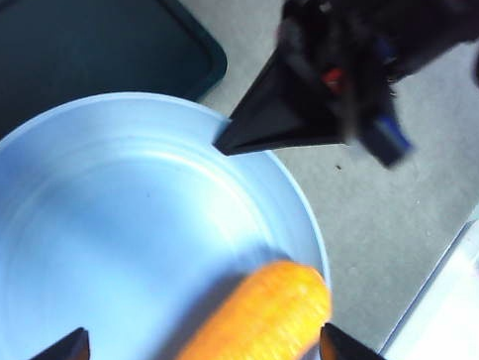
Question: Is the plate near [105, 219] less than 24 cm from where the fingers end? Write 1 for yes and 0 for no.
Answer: 1

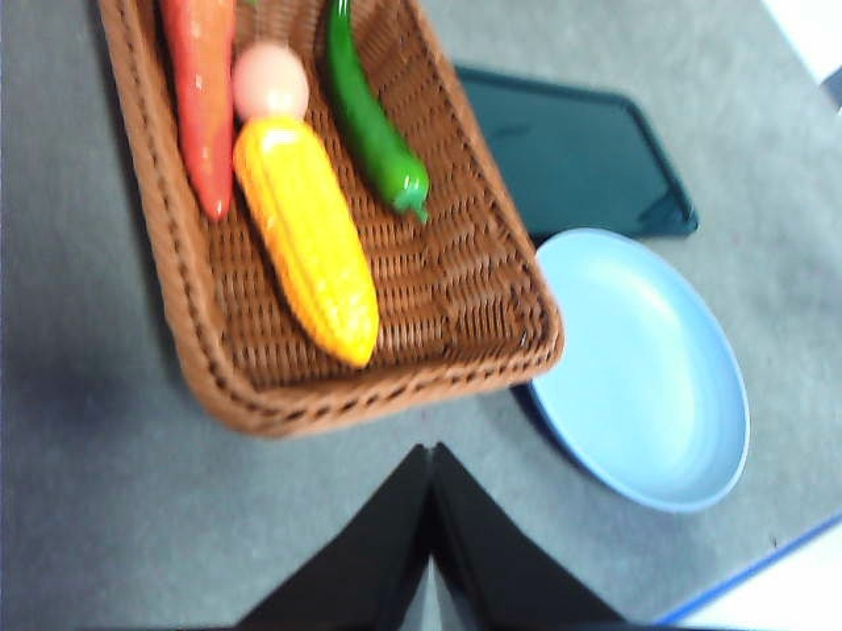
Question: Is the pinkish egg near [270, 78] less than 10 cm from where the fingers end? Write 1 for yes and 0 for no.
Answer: 0

